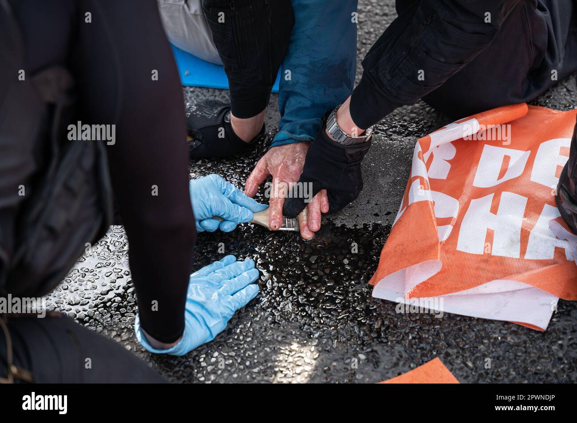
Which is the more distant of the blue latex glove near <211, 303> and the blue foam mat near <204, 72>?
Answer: The blue foam mat, I'd say.
